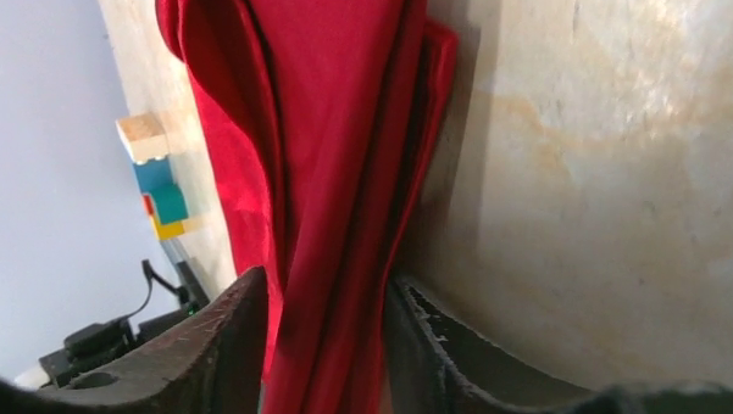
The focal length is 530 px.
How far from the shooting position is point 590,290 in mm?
95

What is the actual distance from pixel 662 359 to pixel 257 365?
0.263 feet

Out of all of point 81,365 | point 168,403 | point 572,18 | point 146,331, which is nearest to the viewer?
point 168,403

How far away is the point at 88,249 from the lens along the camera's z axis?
728 millimetres

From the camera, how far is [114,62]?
2.172 ft

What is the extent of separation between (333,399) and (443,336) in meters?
0.067

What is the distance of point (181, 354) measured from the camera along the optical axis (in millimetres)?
83

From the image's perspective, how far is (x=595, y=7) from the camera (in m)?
0.078

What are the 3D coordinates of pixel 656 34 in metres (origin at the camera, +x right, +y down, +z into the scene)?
(0.039, -0.023, 0.072)

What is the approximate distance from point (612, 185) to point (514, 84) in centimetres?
2.5

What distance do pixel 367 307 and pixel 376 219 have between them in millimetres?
28

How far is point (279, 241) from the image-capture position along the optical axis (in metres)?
0.200

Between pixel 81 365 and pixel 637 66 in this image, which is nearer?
pixel 637 66

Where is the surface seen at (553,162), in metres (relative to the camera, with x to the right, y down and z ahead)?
(0.033, -0.008, 0.094)

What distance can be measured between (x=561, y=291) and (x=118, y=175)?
72.6cm

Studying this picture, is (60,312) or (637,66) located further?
(60,312)

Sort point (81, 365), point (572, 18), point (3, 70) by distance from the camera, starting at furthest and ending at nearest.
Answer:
point (3, 70)
point (81, 365)
point (572, 18)

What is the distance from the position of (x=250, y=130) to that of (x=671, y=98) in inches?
5.62

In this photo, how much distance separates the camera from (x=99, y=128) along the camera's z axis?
2.232 ft

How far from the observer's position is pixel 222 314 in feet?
0.335

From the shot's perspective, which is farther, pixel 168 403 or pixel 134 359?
pixel 134 359

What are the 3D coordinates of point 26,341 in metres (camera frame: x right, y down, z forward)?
(-0.488, 0.193, 0.726)

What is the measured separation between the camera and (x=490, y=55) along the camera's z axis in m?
0.099
